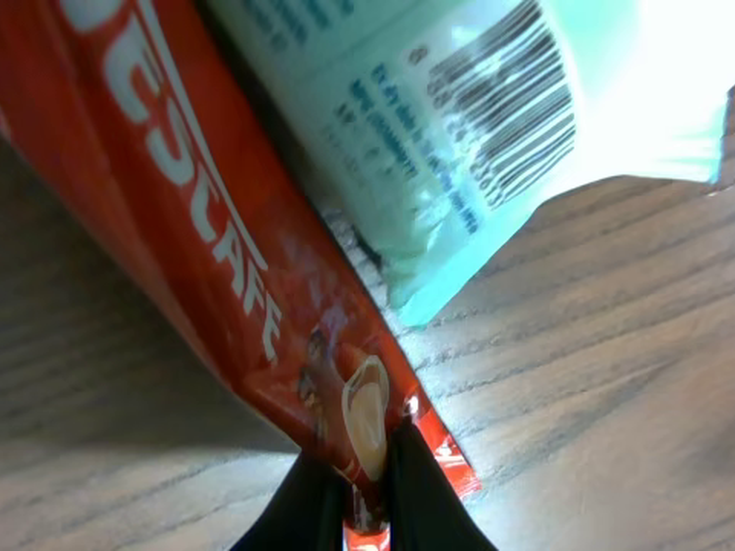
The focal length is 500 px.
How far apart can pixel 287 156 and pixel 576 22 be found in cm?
4.3

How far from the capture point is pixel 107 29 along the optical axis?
0.052 metres

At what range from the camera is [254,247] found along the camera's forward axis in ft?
0.230

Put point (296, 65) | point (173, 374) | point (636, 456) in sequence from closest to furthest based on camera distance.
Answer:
point (296, 65)
point (173, 374)
point (636, 456)

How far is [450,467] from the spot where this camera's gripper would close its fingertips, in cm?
2.8

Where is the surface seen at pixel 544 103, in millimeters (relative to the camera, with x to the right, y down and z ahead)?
(25, -24, 70)

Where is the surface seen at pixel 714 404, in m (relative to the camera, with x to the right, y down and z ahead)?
(0.089, 0.033, 0.129)

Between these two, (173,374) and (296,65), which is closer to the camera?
(296,65)

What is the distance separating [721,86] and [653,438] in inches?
3.40

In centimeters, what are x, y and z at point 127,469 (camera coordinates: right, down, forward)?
(-4.4, 3.5, 8.9)

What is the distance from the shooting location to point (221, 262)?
6.7cm

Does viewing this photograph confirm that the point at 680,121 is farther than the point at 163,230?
Yes

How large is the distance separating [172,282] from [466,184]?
42mm

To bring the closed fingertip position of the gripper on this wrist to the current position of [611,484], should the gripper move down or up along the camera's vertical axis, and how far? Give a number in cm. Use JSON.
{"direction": "down", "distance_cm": 2.2}

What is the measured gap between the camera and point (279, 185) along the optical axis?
0.070m

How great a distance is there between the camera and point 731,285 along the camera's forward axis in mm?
111

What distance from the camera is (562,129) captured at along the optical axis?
0.242 ft

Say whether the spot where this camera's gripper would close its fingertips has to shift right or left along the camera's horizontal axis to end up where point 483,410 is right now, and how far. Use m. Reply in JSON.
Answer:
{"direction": "right", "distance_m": 0.028}

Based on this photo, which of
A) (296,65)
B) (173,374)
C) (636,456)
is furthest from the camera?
(636,456)

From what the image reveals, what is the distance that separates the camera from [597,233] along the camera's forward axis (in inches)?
3.74

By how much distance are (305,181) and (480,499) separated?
0.090m

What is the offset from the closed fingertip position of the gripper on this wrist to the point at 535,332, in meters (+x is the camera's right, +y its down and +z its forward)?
(0.037, -0.022, 0.006)

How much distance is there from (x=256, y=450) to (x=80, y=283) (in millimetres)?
45

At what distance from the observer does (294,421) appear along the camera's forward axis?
0.246 ft

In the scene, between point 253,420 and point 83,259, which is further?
point 253,420

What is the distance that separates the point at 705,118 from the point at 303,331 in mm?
80

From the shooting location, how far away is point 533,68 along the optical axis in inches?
2.61
